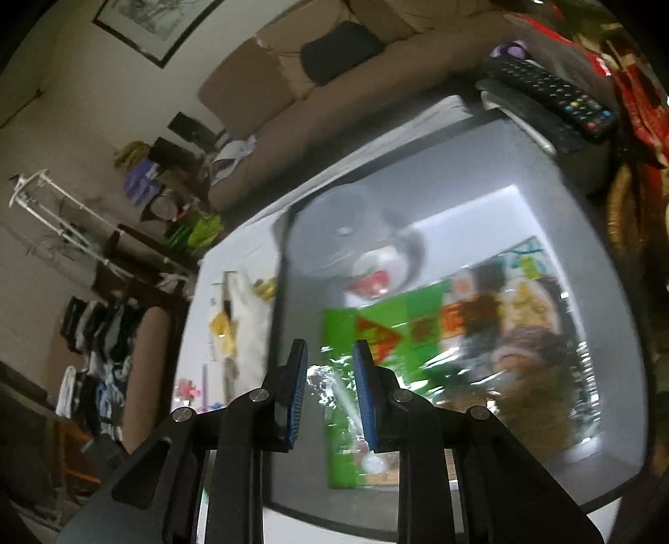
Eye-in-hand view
Prompt: Which of the green packet at (418, 334) and the spot at (156, 111) is at the front, depth-wise?
Response: The green packet at (418, 334)

Prompt: Which of the spot at (119, 182) and the spot at (310, 104) is at the front, depth-wise?
Response: The spot at (310, 104)

Prompt: Which of the spot at (370, 109) and the spot at (512, 158) is at the front, depth-wise?
Response: The spot at (512, 158)

Prompt: Which of the spot at (476, 304) and the spot at (167, 232) is at the front, depth-wise?
Response: The spot at (476, 304)

Prompt: What is the distance between the green packet at (418, 334) and the spot at (167, 232), measured point to point? No need to be exact.
Response: 80 in

